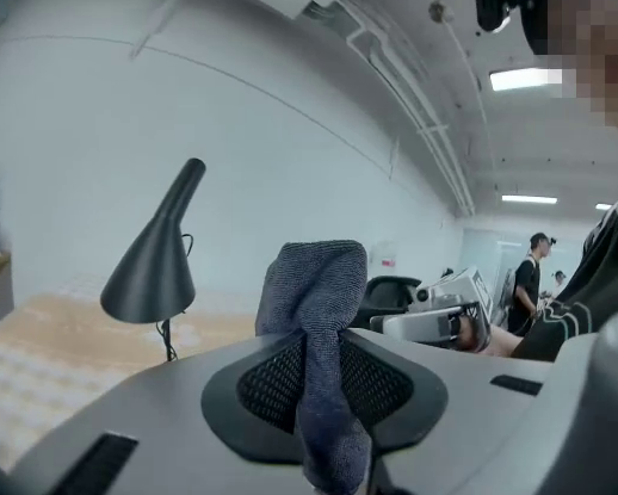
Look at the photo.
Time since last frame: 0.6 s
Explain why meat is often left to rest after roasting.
Resting lets the juices settle back through the meat, so less is lost when it is cut.
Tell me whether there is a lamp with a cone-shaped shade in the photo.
Yes, a dark lamp with a cone-shaped shade stands on the left.
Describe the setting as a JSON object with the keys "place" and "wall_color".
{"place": "indoor room", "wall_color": "white"}
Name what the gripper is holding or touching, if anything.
A dark blue-grey cloth
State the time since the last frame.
The time since the last frame is 0.6 s.
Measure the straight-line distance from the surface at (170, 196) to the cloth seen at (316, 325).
Approximately 12.8 in.
